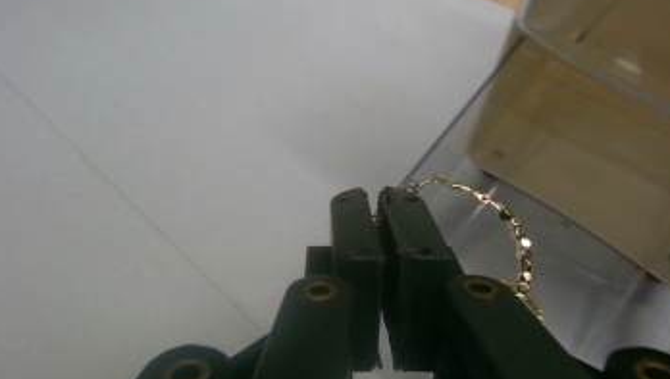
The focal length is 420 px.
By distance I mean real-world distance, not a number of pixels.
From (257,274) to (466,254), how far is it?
111 mm

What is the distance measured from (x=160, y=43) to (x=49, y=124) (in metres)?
0.100

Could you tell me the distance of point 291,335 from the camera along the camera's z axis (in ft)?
0.196

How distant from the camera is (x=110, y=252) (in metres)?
0.231

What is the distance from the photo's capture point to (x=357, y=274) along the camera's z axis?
0.079 meters

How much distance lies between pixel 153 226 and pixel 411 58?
20.7 centimetres

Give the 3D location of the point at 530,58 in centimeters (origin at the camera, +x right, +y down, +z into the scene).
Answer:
(9.7, -6.5, 20.8)

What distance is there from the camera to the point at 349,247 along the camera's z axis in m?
0.083

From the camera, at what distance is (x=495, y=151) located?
232 millimetres

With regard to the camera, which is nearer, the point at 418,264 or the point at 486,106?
the point at 418,264

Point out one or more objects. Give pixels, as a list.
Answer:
- thin gold chain [524, 243]

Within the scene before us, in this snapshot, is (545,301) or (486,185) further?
(486,185)

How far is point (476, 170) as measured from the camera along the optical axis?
24.5 centimetres

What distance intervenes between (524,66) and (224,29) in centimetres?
22.8

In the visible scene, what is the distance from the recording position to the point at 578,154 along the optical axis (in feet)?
0.752

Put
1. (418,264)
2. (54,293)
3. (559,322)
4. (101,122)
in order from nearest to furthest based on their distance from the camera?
(418,264)
(559,322)
(54,293)
(101,122)

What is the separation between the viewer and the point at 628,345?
19.1 centimetres

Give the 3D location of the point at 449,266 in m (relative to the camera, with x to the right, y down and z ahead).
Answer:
(0.021, 0.014, 0.077)
